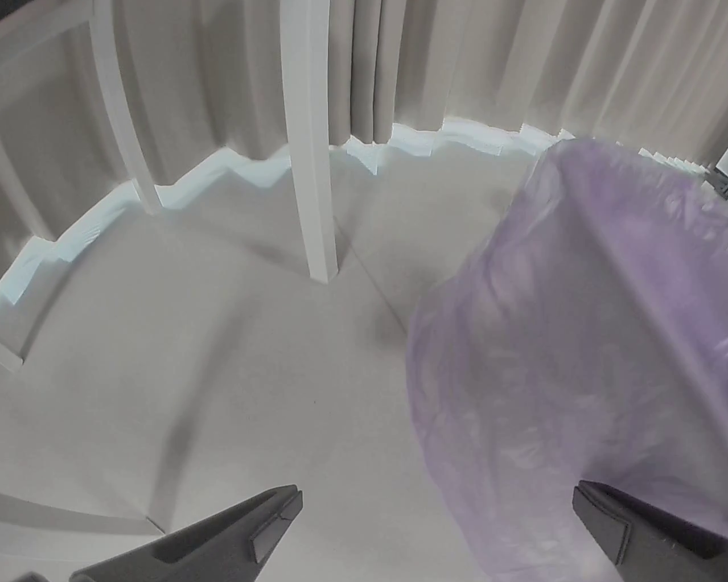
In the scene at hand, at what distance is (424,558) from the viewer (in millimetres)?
162

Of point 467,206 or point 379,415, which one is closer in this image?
point 379,415

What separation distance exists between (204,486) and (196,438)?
0.045 metres

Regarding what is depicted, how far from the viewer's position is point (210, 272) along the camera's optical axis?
1.222ft

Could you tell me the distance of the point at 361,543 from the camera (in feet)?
0.572

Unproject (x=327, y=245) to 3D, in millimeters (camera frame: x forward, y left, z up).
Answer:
(337, 41, 51)

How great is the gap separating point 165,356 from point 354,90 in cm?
51.8

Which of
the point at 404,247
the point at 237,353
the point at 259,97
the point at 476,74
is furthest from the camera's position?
the point at 476,74

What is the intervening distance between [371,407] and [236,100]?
0.547 m

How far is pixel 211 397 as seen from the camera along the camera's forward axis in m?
0.264

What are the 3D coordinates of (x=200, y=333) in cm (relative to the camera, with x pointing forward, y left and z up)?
(31.4, 18.3, -4.1)

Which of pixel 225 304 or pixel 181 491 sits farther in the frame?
pixel 225 304

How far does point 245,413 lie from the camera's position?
0.829 feet

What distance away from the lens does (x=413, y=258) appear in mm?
371

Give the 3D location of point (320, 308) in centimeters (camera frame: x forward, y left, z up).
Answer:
(32.5, 4.7, -1.8)

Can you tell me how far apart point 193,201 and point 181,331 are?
0.275 meters

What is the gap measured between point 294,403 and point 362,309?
12.2 cm

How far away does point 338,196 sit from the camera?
466 millimetres

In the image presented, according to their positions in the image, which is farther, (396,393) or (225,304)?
(225,304)

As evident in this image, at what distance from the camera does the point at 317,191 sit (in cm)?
28.3

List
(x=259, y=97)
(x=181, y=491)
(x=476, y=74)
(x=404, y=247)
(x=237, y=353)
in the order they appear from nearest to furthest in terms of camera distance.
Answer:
(x=181, y=491) → (x=237, y=353) → (x=404, y=247) → (x=259, y=97) → (x=476, y=74)

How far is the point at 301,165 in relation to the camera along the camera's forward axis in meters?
0.266

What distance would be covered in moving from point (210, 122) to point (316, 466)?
2.033 feet
